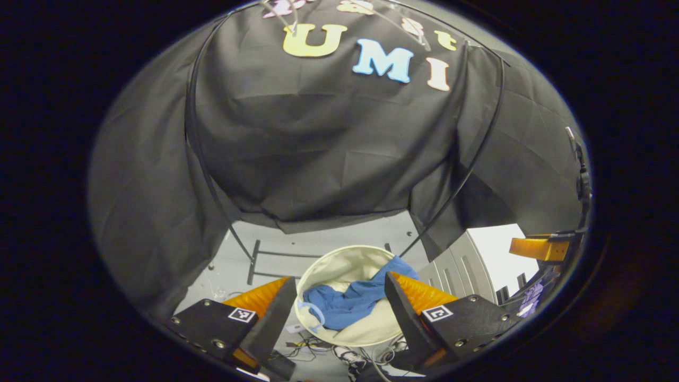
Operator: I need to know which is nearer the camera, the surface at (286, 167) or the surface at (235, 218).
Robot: The surface at (286, 167).
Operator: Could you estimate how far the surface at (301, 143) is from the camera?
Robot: 84.8 cm.
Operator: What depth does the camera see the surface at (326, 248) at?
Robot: 103.7 cm.
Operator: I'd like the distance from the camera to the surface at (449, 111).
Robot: 81.8 cm.
